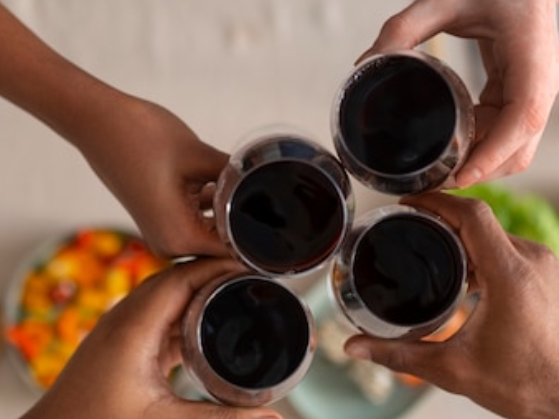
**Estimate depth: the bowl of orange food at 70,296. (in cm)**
101.6 centimeters from the camera.

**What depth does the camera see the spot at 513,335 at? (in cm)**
Looks like 76.3 centimeters.

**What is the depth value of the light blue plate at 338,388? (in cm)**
Approximately 102.8 centimeters.

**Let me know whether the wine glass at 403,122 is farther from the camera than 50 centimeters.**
yes

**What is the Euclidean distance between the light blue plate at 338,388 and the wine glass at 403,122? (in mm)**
My estimate is 333 millimeters.

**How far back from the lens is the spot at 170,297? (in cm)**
It's about 79.6 centimeters away.

